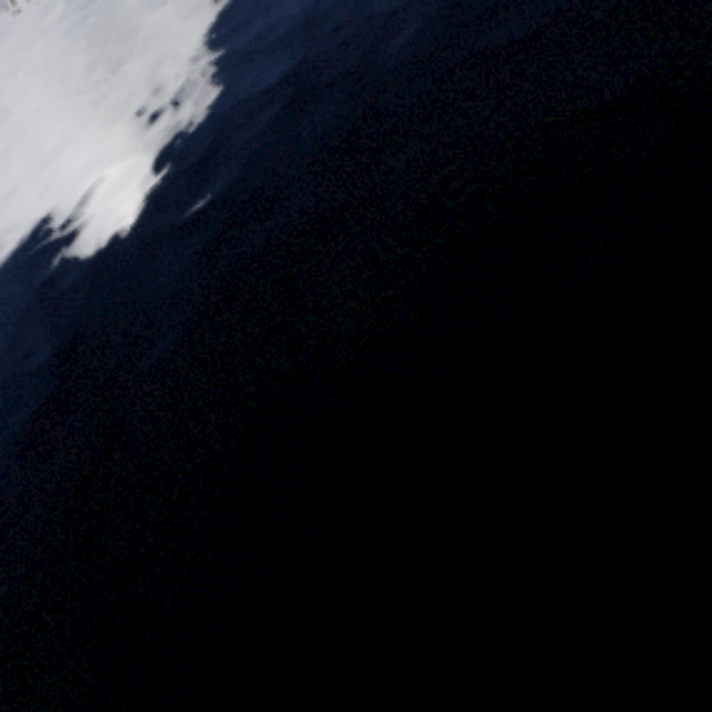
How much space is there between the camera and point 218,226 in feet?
125

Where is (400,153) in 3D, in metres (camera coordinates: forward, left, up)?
(34.62, -1.85, 8.82)

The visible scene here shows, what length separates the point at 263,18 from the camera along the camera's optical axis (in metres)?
49.2

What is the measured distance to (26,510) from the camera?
3268cm

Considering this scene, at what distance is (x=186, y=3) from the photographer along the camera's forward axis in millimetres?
57779

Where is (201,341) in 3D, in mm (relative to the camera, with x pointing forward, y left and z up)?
(33671, 6600, 702)

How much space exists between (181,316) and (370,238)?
930 centimetres

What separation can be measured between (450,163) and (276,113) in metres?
12.8

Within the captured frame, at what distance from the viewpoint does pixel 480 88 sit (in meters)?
34.6

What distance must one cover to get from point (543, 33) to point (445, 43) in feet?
15.8

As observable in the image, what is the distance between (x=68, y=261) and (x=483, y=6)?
83.9 feet

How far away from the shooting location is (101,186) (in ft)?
153

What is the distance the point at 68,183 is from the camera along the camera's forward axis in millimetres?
49149

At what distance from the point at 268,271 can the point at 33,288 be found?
17.0 m

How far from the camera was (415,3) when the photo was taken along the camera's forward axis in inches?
1618

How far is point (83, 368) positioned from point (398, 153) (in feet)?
57.2

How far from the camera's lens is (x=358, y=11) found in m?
43.7

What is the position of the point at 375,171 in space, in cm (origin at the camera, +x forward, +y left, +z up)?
(3471, -79, 810)
